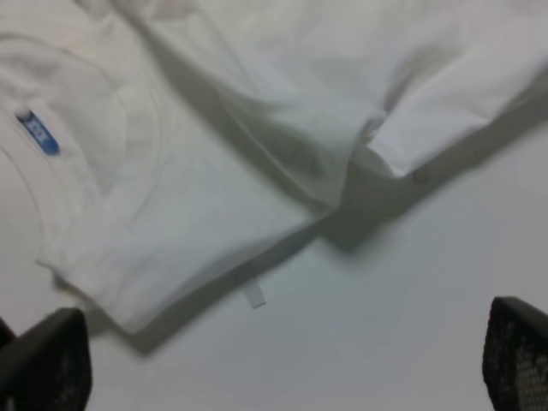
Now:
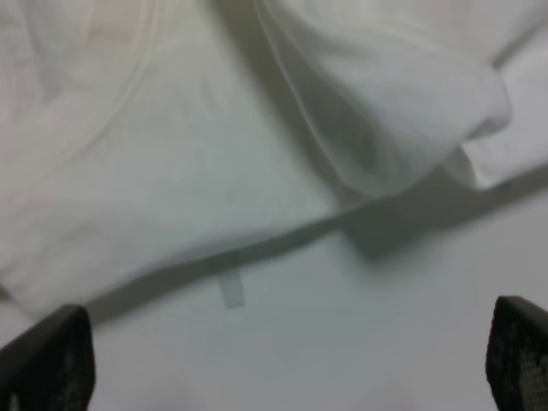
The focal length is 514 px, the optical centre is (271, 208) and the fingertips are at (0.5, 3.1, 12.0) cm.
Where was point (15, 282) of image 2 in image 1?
[107, 303]
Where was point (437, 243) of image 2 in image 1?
[390, 231]
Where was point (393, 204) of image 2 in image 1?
[351, 209]
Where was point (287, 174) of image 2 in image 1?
[270, 201]
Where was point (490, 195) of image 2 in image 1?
[416, 189]
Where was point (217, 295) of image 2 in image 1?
[244, 302]
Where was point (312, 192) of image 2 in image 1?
[291, 210]
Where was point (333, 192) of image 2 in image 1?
[305, 206]
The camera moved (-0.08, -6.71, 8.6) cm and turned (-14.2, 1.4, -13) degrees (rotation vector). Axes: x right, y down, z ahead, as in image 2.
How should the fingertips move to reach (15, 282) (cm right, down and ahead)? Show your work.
Same point in image 1: (107, 303)
Lens distortion: small
With the camera's turn undone = (107, 303) rotated by (14.2, -1.4, 13) degrees = (91, 135)
Disparity in y = 135 - 282 = -147 px
Pixels from centre = 135 - 208 = -73 px
Depth = (focal length × move down - pixels from centre × move ahead) / disparity = (514 × (-6.71) - (-73) × 8.6) / (-147) = (-3448.94 - (-627.8)) / (-147) = -2821.14 / (-147) = 19.2 cm
Right of the camera ≈ -9.4 cm
Down from the camera ≈ 2.7 cm
Offset = (right, down, depth) - fingertips = (-9.4, 2.7, 19.2) - (0.5, 3.1, 12.0) = (-9.9, -0.4, 7.2) cm
Between the fingers? no
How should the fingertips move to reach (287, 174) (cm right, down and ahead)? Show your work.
Same point in image 1: (270, 201)
Lens distortion: small
With the camera's turn undone = (270, 201) rotated by (14.2, -1.4, 13) degrees = (274, 70)
Disparity in y = 70 - 174 = -104 px
Pixels from centre = 70 - 208 = -138 px
Depth = (focal length × move down - pixels from centre × move ahead) / disparity = (514 × (-6.71) - (-138) × 8.6) / (-104) = (-3448.94 - (-1186.8)) / (-104) = -2262.14 / (-104) = 21.8 cm
Right of the camera = (x - centre x) × depth / focal length = (287 - 271) × 21.8 / 514 = 0.7 cm
Down from the camera = (y - centre y) × depth / focal length = (174 - 208) × 21.8 / 514 = -1.4 cm
Offset = (right, down, depth) - fingertips = (0.7, -1.4, 21.8) - (0.5, 3.1, 12.0) = (0.2, -4.5, 9.8) cm
Between the fingers? no
